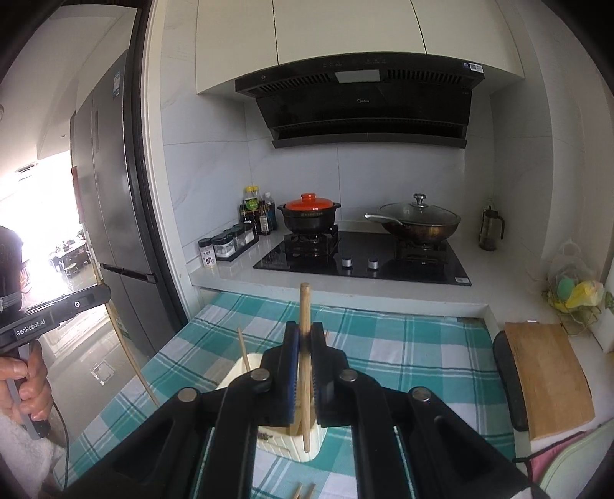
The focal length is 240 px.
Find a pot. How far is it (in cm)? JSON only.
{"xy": [310, 213], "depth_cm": 83.8}
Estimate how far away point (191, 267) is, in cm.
86.1
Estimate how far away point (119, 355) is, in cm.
148.7
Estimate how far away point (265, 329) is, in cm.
62.4
